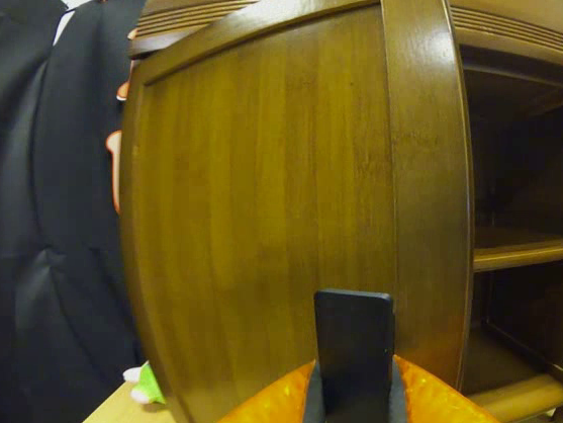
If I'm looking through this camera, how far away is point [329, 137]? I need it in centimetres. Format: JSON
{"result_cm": 16.6}
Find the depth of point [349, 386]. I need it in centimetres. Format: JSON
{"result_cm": 12.1}
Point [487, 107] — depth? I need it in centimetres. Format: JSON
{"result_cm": 40.6}
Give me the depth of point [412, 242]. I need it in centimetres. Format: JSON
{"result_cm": 14.5}
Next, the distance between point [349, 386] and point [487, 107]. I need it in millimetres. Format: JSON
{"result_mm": 490}
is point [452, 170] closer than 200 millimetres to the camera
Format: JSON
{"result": true}
